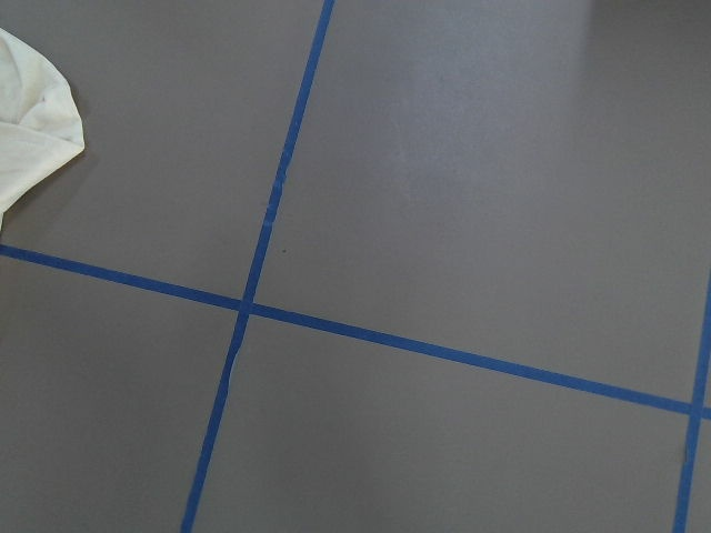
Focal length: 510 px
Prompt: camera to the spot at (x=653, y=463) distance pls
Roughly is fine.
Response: 43 cm

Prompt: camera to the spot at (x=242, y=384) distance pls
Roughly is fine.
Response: 45 cm

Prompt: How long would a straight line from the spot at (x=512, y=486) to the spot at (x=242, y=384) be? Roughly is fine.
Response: 25 cm

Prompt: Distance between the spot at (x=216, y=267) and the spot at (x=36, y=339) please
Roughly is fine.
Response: 17 cm

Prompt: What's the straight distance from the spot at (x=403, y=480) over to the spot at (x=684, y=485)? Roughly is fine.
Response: 24 cm

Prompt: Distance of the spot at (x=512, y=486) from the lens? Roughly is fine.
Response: 43 cm

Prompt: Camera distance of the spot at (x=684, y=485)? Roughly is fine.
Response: 43 cm

